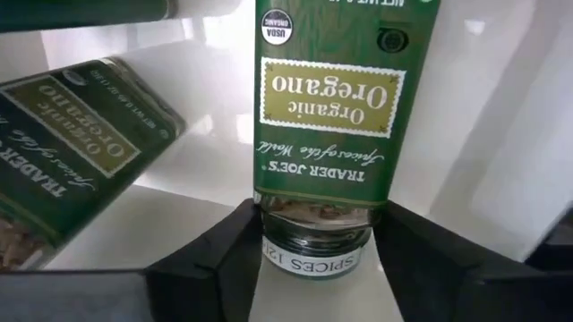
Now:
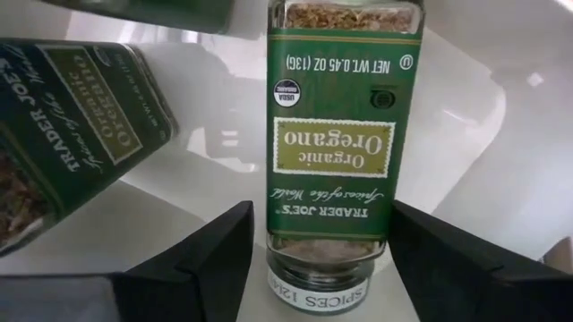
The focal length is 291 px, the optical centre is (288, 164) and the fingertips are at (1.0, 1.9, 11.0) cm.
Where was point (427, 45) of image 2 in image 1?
out of view
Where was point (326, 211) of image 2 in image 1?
[318, 171]
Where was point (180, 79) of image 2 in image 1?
[173, 75]
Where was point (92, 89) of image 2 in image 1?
[68, 113]
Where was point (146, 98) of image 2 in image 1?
[136, 104]
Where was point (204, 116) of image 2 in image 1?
[207, 103]
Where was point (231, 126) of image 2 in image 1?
[238, 107]
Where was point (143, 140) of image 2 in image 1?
[140, 145]
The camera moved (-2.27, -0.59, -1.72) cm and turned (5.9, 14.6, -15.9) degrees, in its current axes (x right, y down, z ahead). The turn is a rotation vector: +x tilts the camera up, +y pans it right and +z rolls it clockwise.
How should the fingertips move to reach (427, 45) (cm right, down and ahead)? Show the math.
In image 1: out of view, so can't triangulate
Depth ≈ 11.8 cm
Right of the camera = (x - centre x) × depth / focal length = (427 - 288) × 11.8 / 291 = 5.6 cm
Down from the camera = (y - centre y) × depth / focal length = (45 - 164) × 11.8 / 291 = -4.8 cm
Offset = (right, down, depth) - fingertips = (5.6, -4.8, 11.8) - (1.0, 1.9, 11.0) = (4.6, -6.7, 0.8) cm
Is that point where the fingertips would close? no
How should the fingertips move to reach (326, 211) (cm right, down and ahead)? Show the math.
In image 1: (318, 171)
Lens distortion: small
Corrected for the turn = (318, 171) rotated by (-5.9, -14.6, 15.9) degrees = (237, 199)
Parallax in x = 237 - 326 = -89 px
Pixels from centre = 237 - 288 = -51 px
Depth = (focal length × move right - pixels from centre × move ahead) / parallax = (291 × (-2.27) - (-51) × (-1.72)) / (-89) = (-660.57 - 87.72) / (-89) = -748.29 / (-89) = 8.4 cm
Right of the camera = (x - centre x) × depth / focal length = (326 - 288) × 8.4 / 291 = 1.1 cm
Down from the camera = (y - centre y) × depth / focal length = (211 - 164) × 8.4 / 291 = 1.4 cm
Offset = (right, down, depth) - fingertips = (1.1, 1.4, 8.4) - (1.0, 1.9, 11.0) = (0.1, -0.5, -2.6) cm
Is that point where the fingertips would close? maybe
